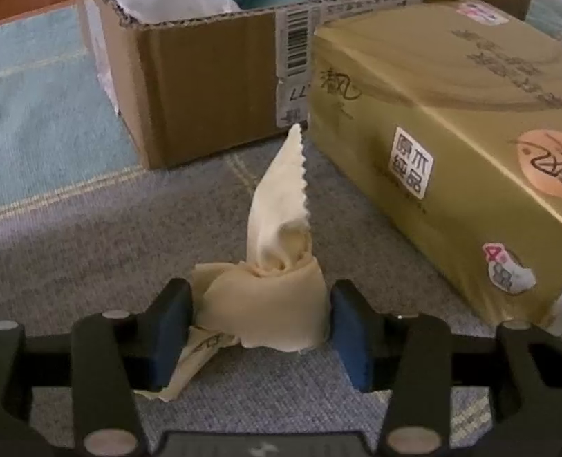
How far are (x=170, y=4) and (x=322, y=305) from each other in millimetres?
119

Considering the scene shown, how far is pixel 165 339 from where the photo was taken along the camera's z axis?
107 millimetres

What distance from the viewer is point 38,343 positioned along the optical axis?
0.091 metres

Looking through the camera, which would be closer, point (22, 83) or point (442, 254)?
point (442, 254)

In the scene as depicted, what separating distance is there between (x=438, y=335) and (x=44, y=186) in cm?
17.8

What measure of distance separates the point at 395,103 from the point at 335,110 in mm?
39

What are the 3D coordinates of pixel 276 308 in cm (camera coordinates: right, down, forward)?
(-0.1, 2.2, 13.9)

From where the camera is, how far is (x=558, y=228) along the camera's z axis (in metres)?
0.119

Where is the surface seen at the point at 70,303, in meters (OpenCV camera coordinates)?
(-0.073, 0.027, 0.168)

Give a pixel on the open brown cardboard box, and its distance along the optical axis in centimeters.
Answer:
(213, 65), 18.3 centimeters

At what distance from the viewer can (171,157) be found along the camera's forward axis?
8.14 inches

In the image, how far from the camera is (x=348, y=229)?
0.195 meters

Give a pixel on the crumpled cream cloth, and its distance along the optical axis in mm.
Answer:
(269, 286), 139 mm

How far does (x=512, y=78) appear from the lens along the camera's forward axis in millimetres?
157

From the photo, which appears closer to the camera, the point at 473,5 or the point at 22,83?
the point at 473,5

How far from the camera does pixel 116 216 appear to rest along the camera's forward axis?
0.196 metres

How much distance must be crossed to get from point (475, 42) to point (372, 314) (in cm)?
12.0

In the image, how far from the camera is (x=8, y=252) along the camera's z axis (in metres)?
0.182

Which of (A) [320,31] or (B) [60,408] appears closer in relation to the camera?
(B) [60,408]
